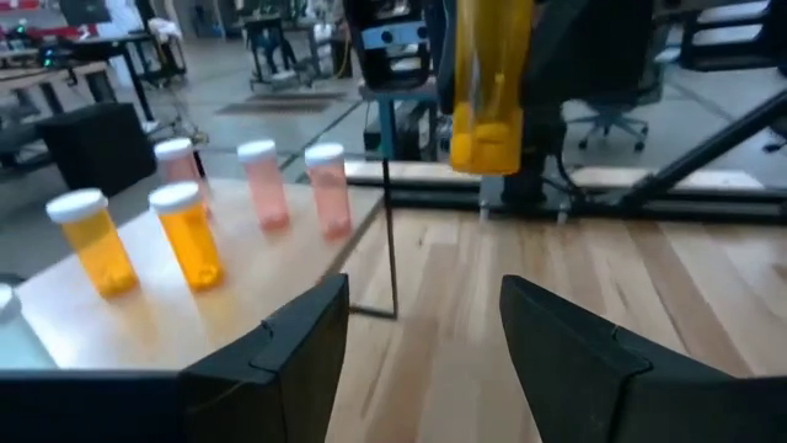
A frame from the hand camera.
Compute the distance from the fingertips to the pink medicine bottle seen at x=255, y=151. ~8.6 inches
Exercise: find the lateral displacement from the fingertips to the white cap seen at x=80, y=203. 7.4 inches to the left
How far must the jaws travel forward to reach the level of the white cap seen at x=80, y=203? ~4.6 inches
